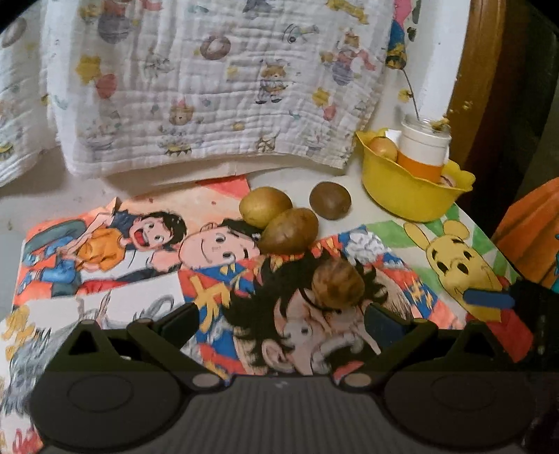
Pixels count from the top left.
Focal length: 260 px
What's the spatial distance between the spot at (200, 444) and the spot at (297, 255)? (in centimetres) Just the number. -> 27.9
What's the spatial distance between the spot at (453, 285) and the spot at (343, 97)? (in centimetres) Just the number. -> 31.8
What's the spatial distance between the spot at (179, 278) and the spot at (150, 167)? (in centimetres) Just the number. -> 14.0
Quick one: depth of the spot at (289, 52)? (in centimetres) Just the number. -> 26.7
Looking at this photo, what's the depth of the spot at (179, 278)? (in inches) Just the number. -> 10.1
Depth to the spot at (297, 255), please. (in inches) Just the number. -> 12.3
